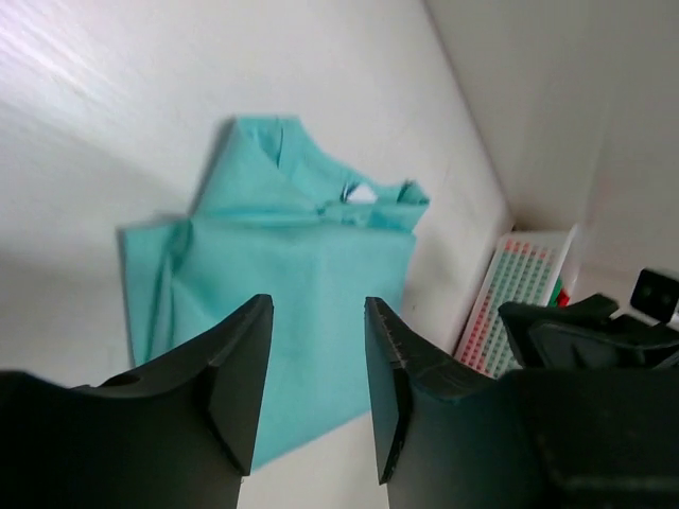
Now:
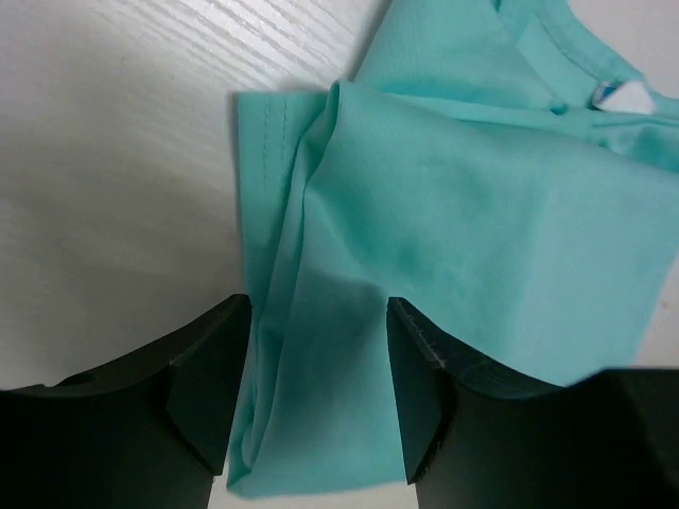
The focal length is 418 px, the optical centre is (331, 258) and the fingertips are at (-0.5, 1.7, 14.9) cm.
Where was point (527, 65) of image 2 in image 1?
[299, 190]
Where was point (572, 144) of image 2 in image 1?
[333, 227]
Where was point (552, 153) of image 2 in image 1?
[321, 235]
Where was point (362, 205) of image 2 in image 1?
[211, 286]
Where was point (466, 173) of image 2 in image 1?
[271, 257]
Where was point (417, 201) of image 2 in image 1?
[245, 278]
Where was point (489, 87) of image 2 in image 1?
[279, 205]
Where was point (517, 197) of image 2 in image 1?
[303, 266]
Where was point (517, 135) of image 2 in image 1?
[298, 229]
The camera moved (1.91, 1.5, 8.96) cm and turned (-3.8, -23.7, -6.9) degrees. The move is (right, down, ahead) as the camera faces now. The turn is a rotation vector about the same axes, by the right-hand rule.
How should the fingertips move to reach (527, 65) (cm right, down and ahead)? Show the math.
In image 1: (299, 190)
Lens distortion: small
Without the rotation = (299, 190) rotated by (3.8, 23.7, 6.9) degrees = (489, 163)
Parallax in y = 163 − 65 = 98 px
Pixels from centre = 163 − 258 = -95 px
Depth = (focal length × move down − pixels from centre × move ahead) / parallax = (418 × 1.5 − (-95) × 8.96) / 98 = (627 − (-851.2)) / 98 = 1478.2 / 98 = 15.1 cm
Right of the camera ≈ 7.2 cm
Down from the camera ≈ -7.1 cm
Offset = (right, down, depth) − fingertips = (7.2, -7.1, 15.1) − (-0.5, 1.7, 14.9) = (7.7, -8.8, 0.2) cm
Between the fingers? no
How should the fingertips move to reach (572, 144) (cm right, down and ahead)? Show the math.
In image 1: (333, 227)
Lens distortion: small
Without the rotation = (333, 227) rotated by (3.8, 23.7, 6.9) degrees = (523, 206)
Parallax in y = 206 − 144 = 62 px
Pixels from centre = 206 − 258 = -52 px
Depth = (focal length × move down − pixels from centre × move ahead) / parallax = (418 × 1.5 − (-52) × 8.96) / 62 = (627 − (-465.92)) / 62 = 1092.92 / 62 = 17.6 cm
Right of the camera ≈ 10.3 cm
Down from the camera ≈ -4.9 cm
Offset = (right, down, depth) − fingertips = (10.3, -4.9, 17.6) − (-0.5, 1.7, 14.9) = (10.8, -6.6, 2.7) cm
Between the fingers? no
